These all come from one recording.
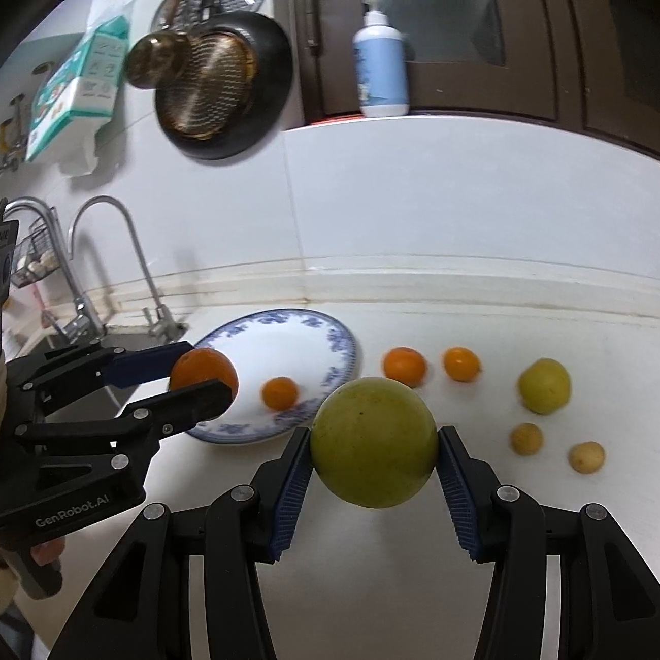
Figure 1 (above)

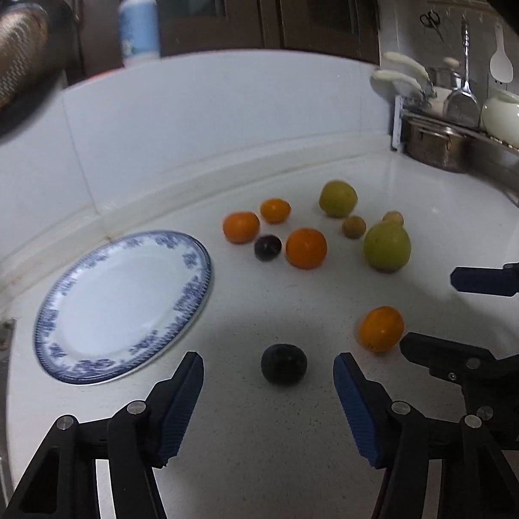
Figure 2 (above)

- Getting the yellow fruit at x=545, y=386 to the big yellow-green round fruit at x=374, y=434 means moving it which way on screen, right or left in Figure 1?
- Left
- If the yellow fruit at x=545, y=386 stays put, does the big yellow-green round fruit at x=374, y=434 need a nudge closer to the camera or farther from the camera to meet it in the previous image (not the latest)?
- Farther
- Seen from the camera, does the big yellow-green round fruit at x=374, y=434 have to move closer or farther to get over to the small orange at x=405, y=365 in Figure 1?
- Farther
